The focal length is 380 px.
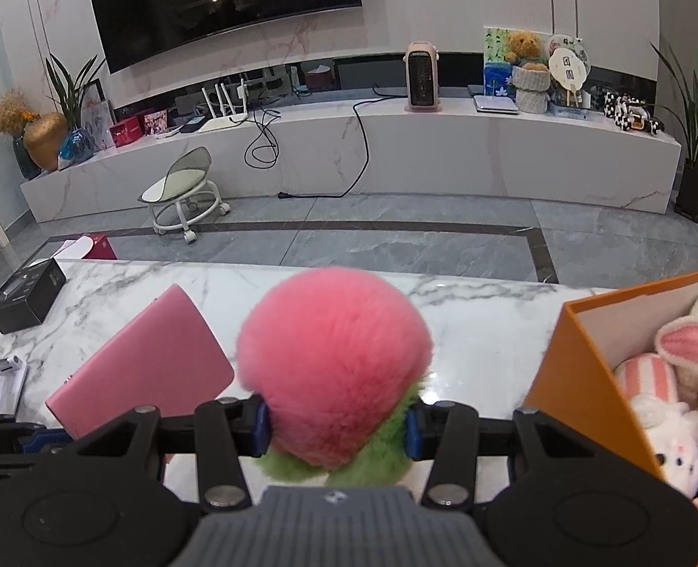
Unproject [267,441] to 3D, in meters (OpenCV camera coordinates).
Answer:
(-0.024, 0.046, 0.103)

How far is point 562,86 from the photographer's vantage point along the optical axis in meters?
1.07

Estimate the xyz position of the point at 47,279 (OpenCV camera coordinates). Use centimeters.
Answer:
(-43.0, -1.0, 41.9)

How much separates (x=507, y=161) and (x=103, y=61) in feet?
6.35

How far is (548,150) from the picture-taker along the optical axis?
3.684 feet

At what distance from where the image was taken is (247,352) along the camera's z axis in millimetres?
114

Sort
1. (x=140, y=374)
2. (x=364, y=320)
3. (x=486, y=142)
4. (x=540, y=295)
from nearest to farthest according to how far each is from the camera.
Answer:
(x=364, y=320) < (x=140, y=374) < (x=540, y=295) < (x=486, y=142)

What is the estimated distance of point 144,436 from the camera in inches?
2.79

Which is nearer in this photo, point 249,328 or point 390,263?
point 249,328

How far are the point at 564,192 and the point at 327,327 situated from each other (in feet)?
4.57

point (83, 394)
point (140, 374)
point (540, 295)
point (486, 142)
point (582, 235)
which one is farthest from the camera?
point (486, 142)

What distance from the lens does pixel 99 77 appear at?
146.8 cm

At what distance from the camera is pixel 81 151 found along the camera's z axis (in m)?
1.58

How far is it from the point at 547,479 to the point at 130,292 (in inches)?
18.50

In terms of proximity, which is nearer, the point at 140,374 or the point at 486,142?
the point at 140,374

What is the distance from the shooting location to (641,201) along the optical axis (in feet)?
3.65

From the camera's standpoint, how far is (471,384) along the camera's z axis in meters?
0.27

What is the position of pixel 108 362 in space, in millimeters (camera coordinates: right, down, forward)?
(-119, 39, 159)

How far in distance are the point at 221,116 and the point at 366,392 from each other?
1641mm

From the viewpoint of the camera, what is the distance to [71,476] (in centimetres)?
4.6

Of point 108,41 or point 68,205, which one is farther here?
point 68,205

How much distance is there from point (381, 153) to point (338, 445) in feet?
4.21

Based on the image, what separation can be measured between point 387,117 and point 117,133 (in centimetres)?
137.4
